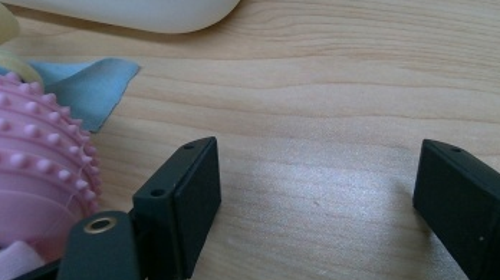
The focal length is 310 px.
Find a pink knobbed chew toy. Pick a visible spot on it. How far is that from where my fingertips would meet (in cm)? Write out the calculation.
Where the fingertips would meet: pixel (317, 167), depth ≈ 11.2 cm
Pink knobbed chew toy: pixel (45, 183), depth ≈ 6.8 cm
Forward = object depth - fingertip depth = 6.8 - 11.2 = -4.4 cm
Right of the fingertips ≈ -6.3 cm
Down from the fingertips ≈ 0.1 cm
Total distance = √(forward² + right² + down²) = √((-4.4)² + (-6.3)² + 0.1²) = 7.7 cm
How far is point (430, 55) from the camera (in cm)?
13.8
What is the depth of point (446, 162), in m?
0.079
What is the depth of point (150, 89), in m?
0.127
